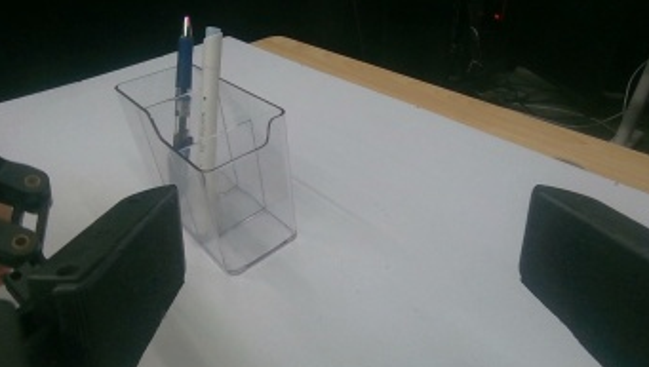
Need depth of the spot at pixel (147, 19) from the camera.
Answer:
1015 millimeters
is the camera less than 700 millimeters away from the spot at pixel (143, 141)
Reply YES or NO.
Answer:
YES
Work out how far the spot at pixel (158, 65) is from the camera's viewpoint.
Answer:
613 millimeters
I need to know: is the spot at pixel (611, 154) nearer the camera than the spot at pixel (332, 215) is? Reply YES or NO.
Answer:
NO
